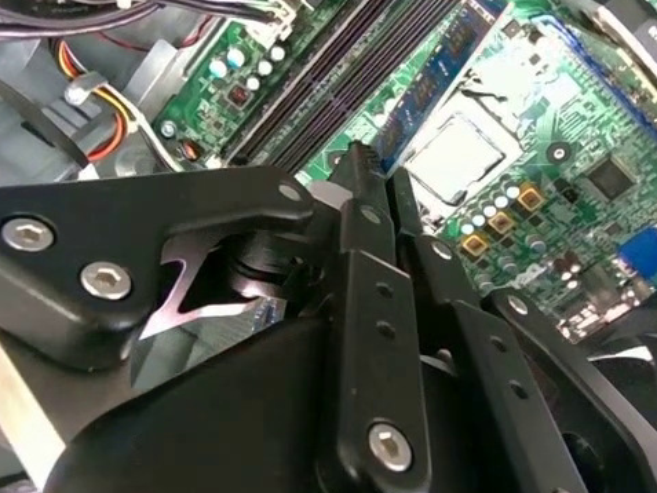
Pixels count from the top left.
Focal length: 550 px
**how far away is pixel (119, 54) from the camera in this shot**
Pixel (119, 54) sits about 259 millimeters away.

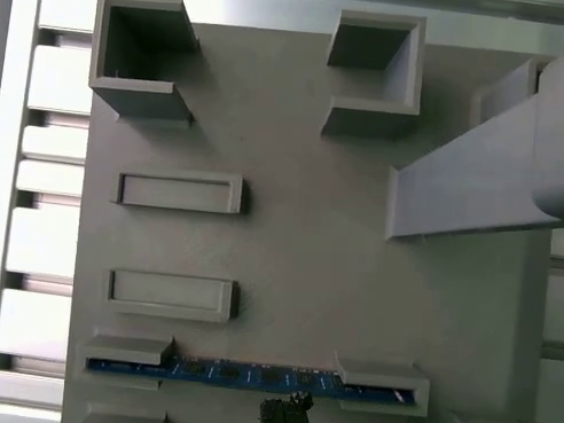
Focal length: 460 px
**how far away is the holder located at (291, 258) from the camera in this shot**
The holder located at (291, 258) sits about 208 millimeters away.

